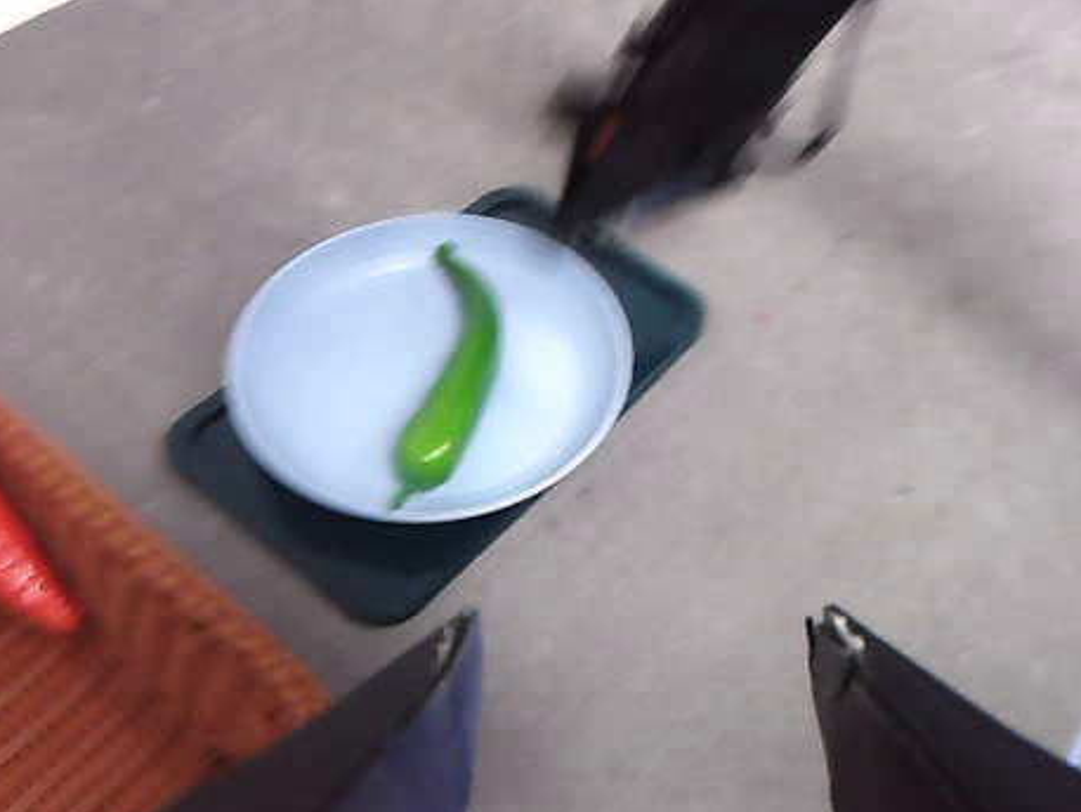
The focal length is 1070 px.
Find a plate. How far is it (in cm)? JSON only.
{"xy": [341, 343], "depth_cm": 58.3}
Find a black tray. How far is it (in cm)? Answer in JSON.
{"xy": [378, 570], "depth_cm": 50.5}
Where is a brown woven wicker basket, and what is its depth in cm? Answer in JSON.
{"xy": [27, 740], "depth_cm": 44.0}
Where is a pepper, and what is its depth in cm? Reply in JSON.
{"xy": [435, 437], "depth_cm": 52.4}
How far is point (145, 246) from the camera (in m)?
0.618
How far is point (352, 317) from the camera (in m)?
0.594
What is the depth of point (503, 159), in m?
0.683
